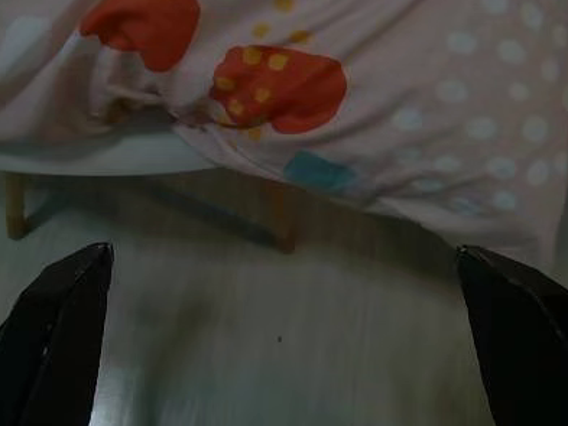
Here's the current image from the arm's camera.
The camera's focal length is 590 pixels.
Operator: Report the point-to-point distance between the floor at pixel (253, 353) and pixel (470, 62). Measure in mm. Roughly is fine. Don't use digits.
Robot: five hundred twenty-nine millimetres
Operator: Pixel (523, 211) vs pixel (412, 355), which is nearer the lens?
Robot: pixel (523, 211)
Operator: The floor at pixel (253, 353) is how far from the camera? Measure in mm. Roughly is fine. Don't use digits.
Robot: seven hundred fifty-three millimetres
